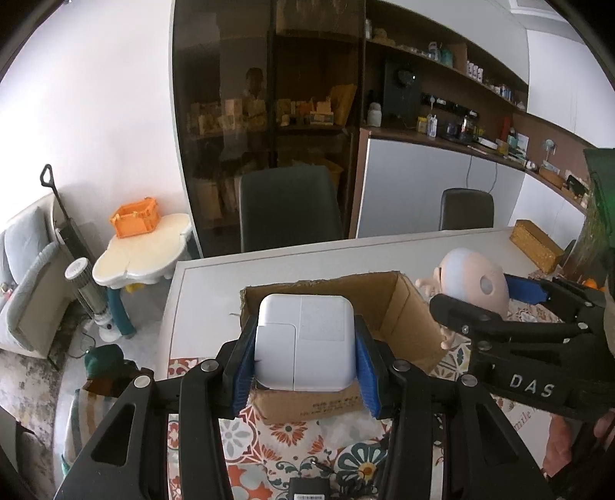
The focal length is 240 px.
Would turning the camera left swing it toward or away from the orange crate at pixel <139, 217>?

Toward.

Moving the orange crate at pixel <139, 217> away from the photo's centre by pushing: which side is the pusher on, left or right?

Right.

